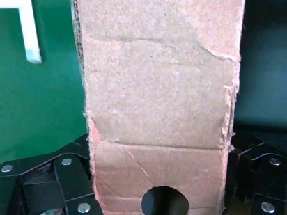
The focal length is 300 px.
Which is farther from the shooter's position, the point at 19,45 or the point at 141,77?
the point at 19,45

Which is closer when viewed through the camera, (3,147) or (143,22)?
(143,22)

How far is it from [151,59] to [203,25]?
0.022m

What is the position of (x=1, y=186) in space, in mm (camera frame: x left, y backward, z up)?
(50, -105, -28)

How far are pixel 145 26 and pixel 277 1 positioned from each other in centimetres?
30.4

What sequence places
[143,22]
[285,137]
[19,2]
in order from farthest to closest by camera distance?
[19,2] → [285,137] → [143,22]

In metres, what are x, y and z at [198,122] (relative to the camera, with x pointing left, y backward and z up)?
(-0.021, -0.116, -0.006)

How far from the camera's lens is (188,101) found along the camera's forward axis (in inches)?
4.48

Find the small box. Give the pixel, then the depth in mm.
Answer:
(161, 81), 113 mm

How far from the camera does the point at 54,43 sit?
1.092m

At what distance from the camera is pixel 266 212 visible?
0.093 m

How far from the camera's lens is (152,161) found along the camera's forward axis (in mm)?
122

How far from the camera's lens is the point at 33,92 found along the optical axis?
1.222 metres

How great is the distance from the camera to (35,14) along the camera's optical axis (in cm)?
107.0

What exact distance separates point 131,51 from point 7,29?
1.184 m

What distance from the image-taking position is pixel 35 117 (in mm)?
1276

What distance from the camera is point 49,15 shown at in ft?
3.451

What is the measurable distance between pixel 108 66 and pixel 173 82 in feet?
0.082
